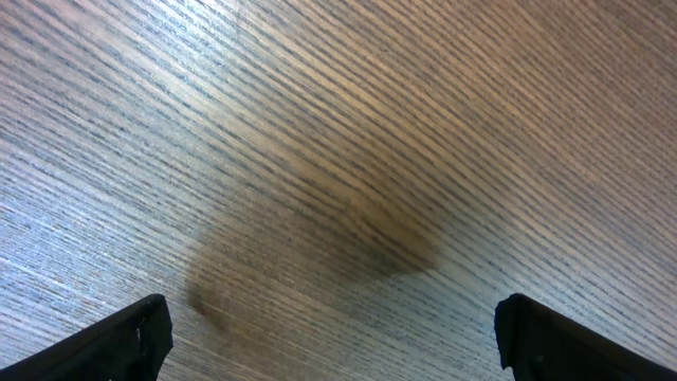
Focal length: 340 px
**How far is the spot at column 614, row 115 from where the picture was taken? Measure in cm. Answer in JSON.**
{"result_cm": 11.5}

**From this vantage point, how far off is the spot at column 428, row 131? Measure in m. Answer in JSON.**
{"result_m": 0.109}

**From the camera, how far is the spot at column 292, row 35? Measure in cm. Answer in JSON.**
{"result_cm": 10.1}

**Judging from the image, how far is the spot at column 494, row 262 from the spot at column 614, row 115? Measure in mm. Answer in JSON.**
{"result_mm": 64}

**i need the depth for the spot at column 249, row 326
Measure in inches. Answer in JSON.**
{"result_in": 4.4}

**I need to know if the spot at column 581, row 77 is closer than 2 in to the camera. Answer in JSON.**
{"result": false}

